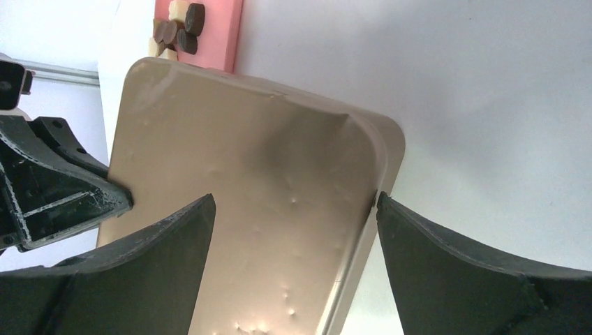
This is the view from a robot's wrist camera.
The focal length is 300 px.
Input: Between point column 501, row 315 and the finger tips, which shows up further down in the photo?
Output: point column 501, row 315
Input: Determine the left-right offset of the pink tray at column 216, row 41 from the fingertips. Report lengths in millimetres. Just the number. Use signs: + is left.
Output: 91
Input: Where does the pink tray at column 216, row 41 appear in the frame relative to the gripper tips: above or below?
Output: above
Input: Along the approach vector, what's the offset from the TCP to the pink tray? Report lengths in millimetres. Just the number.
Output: 245
